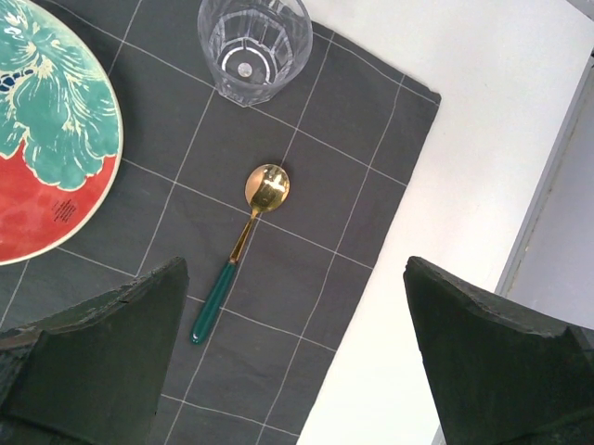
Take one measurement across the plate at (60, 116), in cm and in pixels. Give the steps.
Actual span ≈ 17.6 cm
Edges: (61, 22), (61, 242)
Apparent span = 242 - 22 = 220 px
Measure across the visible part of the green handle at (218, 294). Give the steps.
Actual span ≈ 8.5 cm
Edges: (194, 343), (234, 263)
Apparent span = √((234 - 194)² + (343 - 263)²) = 89 px
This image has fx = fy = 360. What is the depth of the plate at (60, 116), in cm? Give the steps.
Depth = focal length × actual span / apparent span = 360 × 17.6 / 220 = 28.8 cm
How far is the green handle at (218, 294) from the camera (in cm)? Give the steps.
Depth = focal length × actual span / apparent span = 360 × 8.5 / 89 = 34.4 cm
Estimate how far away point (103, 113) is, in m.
0.302
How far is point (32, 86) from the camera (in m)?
0.297
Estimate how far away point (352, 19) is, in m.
0.373
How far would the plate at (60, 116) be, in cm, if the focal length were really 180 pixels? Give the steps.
Depth = focal length × actual span / apparent span = 180 × 17.6 / 220 = 14.4 cm
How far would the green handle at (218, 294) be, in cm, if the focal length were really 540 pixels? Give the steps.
Depth = focal length × actual span / apparent span = 540 × 8.5 / 89 = 51.6 cm
